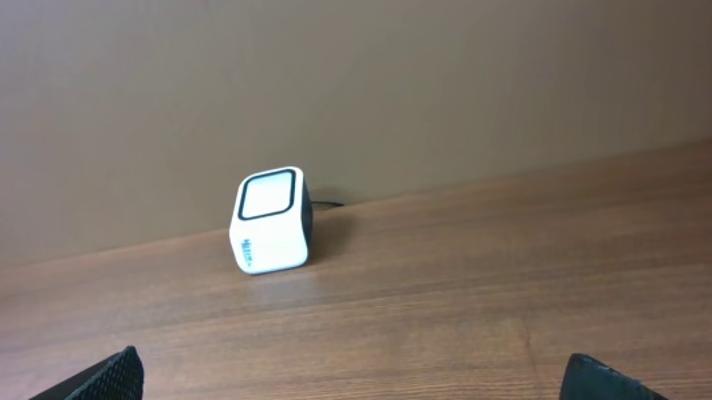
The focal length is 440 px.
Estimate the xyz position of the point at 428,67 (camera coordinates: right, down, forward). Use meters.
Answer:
(0.091, -0.165, 0.549)

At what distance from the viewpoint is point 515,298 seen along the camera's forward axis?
377 mm

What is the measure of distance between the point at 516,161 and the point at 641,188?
0.493 ft

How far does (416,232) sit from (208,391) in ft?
0.929

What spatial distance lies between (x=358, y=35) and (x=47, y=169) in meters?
0.524

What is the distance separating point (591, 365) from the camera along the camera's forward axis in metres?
0.083

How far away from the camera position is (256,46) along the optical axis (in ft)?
1.835

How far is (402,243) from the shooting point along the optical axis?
0.508 m

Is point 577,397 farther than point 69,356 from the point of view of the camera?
No

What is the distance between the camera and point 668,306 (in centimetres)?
32.9

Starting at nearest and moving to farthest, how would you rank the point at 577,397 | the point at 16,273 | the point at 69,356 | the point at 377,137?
the point at 577,397 < the point at 69,356 < the point at 377,137 < the point at 16,273

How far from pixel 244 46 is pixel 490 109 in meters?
0.325

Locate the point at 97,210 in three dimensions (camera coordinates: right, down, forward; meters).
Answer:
(-0.417, 0.016, 0.694)

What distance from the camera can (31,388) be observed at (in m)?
0.423

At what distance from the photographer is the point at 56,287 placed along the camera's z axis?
2.073 feet

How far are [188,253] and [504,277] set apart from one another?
1.460ft

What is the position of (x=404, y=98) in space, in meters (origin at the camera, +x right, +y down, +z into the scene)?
(0.063, -0.131, 0.569)

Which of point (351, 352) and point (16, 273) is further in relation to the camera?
point (16, 273)

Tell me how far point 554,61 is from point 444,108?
140mm

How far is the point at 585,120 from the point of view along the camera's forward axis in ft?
1.826

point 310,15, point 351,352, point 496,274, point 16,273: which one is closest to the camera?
point 351,352

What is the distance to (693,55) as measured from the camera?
512mm

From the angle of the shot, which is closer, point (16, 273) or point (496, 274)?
point (496, 274)
